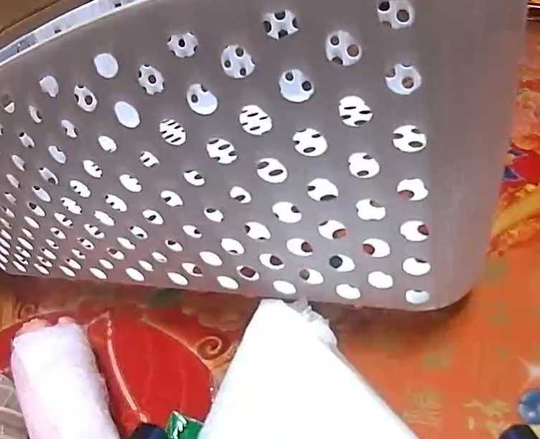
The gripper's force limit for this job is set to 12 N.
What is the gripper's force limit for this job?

12 N

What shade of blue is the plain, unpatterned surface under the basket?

It isn't blue or plain; it's orange and red with patterns.

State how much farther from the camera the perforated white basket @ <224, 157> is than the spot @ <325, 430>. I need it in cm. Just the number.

2.2

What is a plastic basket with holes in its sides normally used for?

It is normally used for storing or carrying household items.

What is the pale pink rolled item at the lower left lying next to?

It is lying next to a red patterned area of the surface, below the basket.

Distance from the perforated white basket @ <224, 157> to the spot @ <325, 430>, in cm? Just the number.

7.9

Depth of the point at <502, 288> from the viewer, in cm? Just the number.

16.6

